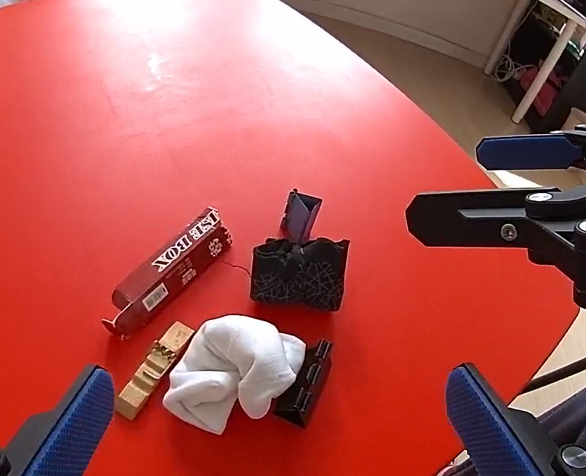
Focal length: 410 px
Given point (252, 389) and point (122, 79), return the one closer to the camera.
point (252, 389)

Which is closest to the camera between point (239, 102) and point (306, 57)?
point (239, 102)

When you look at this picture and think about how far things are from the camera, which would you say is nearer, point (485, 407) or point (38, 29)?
point (485, 407)

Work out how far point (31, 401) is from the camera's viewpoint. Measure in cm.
16.7

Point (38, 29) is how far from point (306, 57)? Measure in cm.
34.3

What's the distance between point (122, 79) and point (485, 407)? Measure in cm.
39.2

